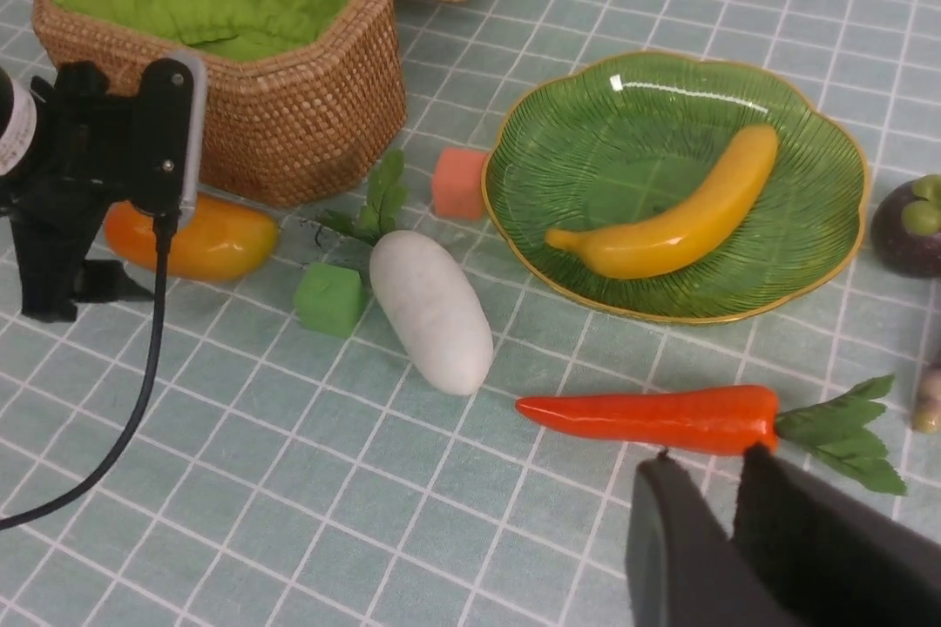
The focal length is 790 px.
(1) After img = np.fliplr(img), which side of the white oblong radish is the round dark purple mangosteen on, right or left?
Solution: Left.
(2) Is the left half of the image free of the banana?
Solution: Yes.
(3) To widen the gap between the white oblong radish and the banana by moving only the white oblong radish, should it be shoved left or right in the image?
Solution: Left.
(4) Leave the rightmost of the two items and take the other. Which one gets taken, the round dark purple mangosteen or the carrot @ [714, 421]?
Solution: The carrot.
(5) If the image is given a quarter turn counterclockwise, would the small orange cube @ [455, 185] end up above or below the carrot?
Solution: Below.
